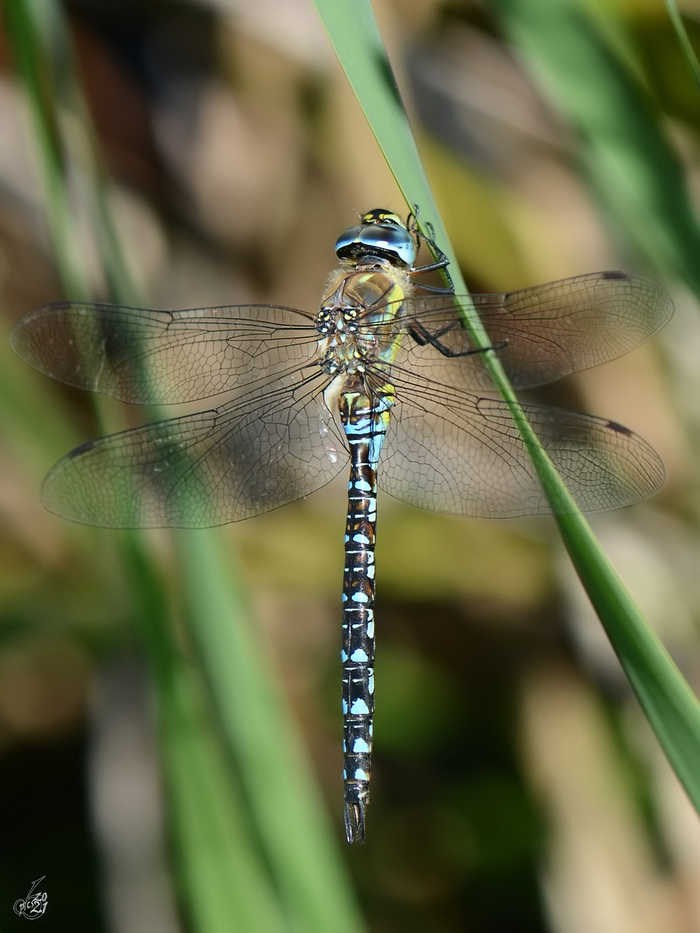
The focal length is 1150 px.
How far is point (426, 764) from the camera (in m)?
0.141
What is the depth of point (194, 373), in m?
0.121
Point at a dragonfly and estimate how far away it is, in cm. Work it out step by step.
Position in the image: (347, 414)
Edge pixels: (48, 475), (669, 316)
Size in pixels = √((669 − 48)² + (475 − 316)²) = 641 px
Actual size ≈ 6.5 cm
Distance = focal length × actual size ÷ size in pixels = 1150 × 6.5 ÷ 641 = 11.7 cm
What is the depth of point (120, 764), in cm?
13.3
